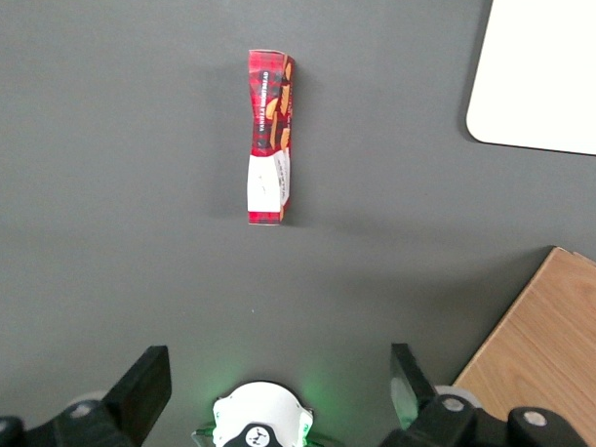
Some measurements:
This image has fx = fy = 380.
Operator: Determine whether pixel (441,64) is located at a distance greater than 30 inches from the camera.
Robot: no
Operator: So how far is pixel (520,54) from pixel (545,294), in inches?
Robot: 13.7 inches
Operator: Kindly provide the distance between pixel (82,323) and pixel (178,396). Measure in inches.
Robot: 8.8 inches
